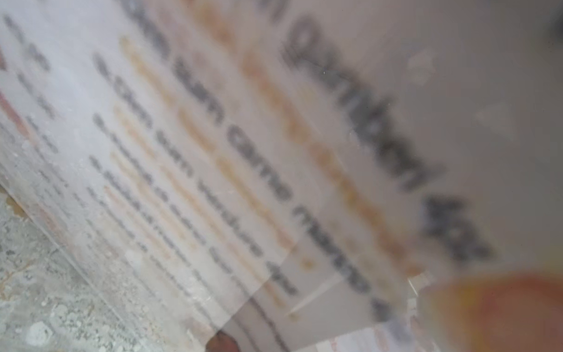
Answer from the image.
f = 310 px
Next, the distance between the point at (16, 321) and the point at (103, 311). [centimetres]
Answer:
About 3.7 cm apart.
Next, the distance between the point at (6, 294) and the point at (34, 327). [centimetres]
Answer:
About 1.9 cm apart.
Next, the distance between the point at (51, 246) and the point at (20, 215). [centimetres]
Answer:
About 2.1 cm apart.
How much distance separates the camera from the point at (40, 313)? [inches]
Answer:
It's roughly 5.6 in from the lens.
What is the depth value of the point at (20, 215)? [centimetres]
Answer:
Somewhere near 15.1 cm.
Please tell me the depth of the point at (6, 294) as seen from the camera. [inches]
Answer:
Maybe 5.5 in.
